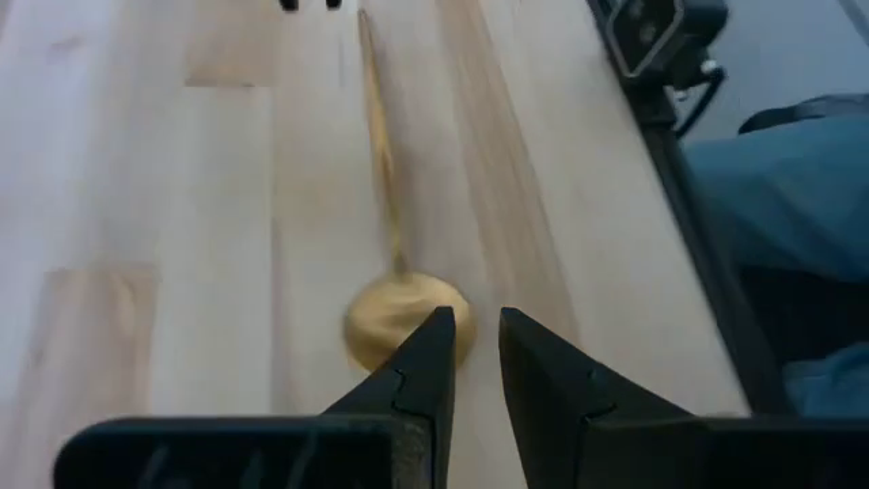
What's the along-axis gap between the gripper tips and the gold spoon seen at (394, 304)? In cm, please. Format: JSON
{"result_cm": 5.0}
Say whether the gold spoon seen at (394, 304) is left of the gripper. Format: JSON
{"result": true}
